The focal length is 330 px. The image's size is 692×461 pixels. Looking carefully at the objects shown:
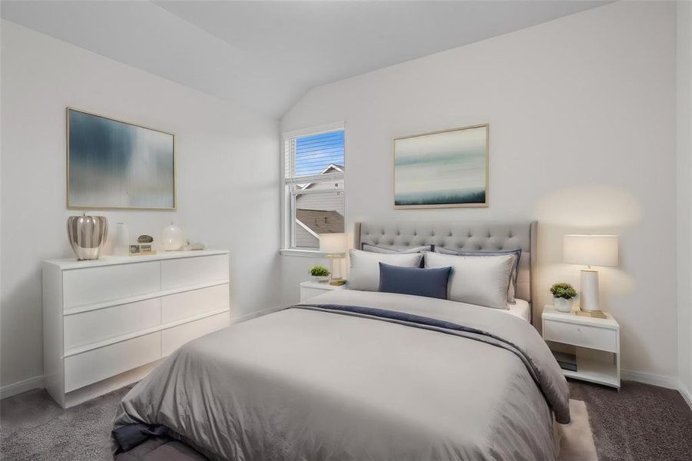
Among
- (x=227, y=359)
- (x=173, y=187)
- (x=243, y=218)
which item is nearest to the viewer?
(x=227, y=359)

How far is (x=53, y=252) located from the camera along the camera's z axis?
253cm

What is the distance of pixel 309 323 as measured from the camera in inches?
76.7

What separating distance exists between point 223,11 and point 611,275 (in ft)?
12.2

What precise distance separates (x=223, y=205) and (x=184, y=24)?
177cm

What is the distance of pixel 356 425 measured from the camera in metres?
1.11

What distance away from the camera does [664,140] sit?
2436 mm

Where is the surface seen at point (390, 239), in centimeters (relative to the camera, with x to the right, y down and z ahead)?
(47, 9, 350)

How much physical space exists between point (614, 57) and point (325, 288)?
10.1ft

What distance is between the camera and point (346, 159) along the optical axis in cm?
392

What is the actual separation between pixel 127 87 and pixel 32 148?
3.03ft

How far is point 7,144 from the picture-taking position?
7.55ft

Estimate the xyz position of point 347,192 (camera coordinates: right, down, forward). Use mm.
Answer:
(18, -446, 3922)

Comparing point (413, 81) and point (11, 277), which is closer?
point (11, 277)

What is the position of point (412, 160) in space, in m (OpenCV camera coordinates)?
(0.69, -0.73, 3.47)

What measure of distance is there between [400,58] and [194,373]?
10.9 ft

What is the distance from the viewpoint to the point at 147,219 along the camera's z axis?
3.13m

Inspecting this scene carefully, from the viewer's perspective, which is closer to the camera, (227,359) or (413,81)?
(227,359)

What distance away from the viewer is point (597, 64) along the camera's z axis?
264 cm

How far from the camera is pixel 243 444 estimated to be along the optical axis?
1.30 m

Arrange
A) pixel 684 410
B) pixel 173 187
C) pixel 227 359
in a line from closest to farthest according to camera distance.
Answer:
pixel 227 359 → pixel 684 410 → pixel 173 187

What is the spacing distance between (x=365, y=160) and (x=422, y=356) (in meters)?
2.69
